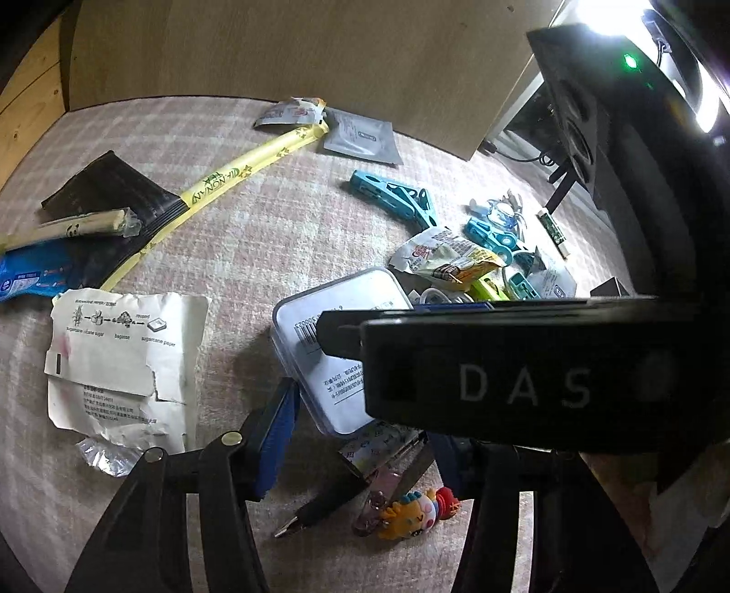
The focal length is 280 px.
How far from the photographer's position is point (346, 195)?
18.3 centimetres

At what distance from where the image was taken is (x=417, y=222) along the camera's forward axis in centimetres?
18.9

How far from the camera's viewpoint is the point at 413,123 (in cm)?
23.2

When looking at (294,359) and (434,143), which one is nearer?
(294,359)

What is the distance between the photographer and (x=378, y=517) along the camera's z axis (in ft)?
0.330

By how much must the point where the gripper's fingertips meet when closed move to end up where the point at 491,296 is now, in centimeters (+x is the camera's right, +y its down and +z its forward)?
(8.1, -4.2, 3.1)

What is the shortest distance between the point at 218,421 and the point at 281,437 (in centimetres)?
4.4

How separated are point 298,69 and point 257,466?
285 millimetres

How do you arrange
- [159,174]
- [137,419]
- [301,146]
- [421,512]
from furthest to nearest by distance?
[301,146]
[159,174]
[421,512]
[137,419]

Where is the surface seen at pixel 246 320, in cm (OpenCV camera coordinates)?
(-5.6, 0.6, 13.0)

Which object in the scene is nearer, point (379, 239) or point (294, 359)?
point (294, 359)

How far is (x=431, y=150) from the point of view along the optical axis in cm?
24.9

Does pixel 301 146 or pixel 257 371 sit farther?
pixel 301 146

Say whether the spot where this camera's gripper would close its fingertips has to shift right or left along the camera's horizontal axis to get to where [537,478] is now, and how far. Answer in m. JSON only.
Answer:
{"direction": "right", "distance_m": 0.048}

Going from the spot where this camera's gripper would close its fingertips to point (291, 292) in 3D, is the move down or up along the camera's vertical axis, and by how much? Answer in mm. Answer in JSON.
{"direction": "up", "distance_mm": 43}

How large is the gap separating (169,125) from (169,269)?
6.07 inches

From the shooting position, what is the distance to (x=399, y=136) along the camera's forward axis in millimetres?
239

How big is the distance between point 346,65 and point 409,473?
0.995 feet

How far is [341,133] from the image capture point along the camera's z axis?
0.645ft

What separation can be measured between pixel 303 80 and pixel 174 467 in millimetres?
287

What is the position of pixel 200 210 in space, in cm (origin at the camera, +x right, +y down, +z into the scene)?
(-9.6, -5.8, 14.2)

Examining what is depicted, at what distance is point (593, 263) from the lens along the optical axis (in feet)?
1.048

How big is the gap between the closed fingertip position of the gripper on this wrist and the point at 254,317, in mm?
60

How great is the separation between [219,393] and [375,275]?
0.090 metres

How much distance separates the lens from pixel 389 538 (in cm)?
9.9

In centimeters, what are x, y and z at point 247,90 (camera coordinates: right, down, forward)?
(-10.7, -20.8, 19.3)

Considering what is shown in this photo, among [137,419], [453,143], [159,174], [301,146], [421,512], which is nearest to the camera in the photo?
[137,419]
